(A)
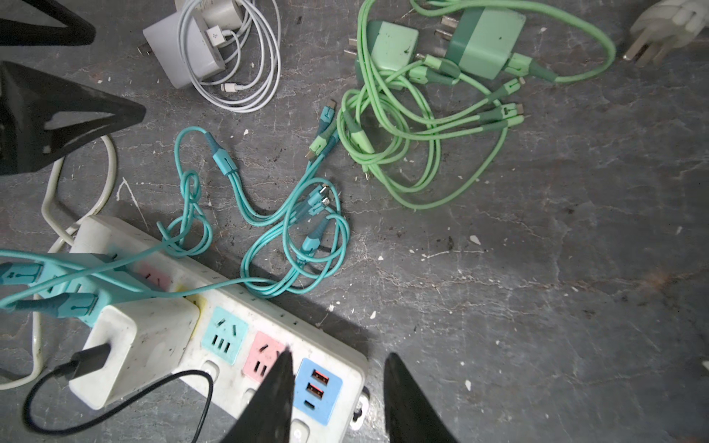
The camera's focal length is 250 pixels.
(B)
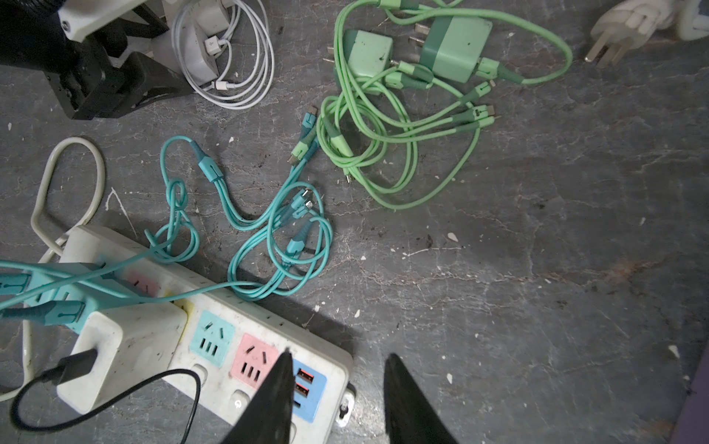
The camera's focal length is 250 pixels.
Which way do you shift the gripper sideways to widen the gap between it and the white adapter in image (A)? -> right
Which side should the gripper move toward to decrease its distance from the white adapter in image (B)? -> left
